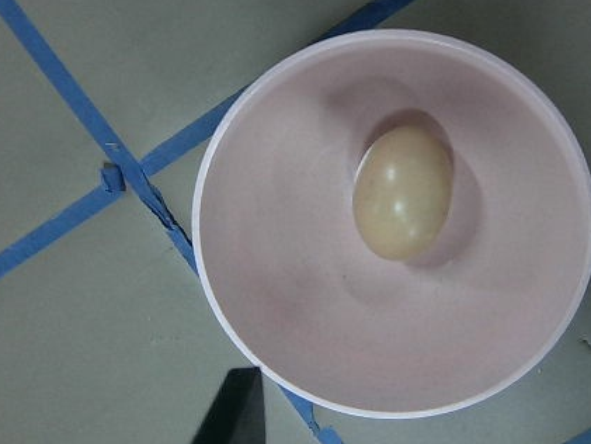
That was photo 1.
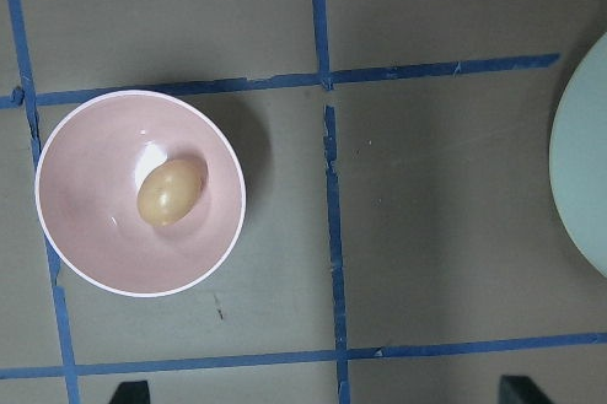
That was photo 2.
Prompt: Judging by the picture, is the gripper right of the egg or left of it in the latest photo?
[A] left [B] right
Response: B

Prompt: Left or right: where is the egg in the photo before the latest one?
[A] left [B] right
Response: B

